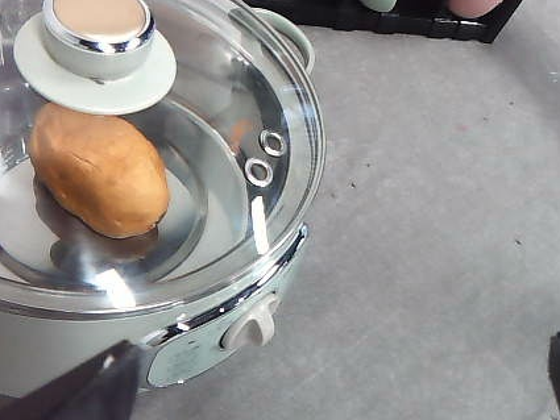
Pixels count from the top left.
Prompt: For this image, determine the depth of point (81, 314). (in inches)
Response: 10.2 in

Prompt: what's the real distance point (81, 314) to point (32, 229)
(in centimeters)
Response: 14.6 cm

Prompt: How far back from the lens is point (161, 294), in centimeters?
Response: 28.0 cm

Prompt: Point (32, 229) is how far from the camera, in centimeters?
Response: 38.6 cm

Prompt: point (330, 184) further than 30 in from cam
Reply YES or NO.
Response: NO

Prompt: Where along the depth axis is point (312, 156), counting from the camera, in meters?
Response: 0.348 m

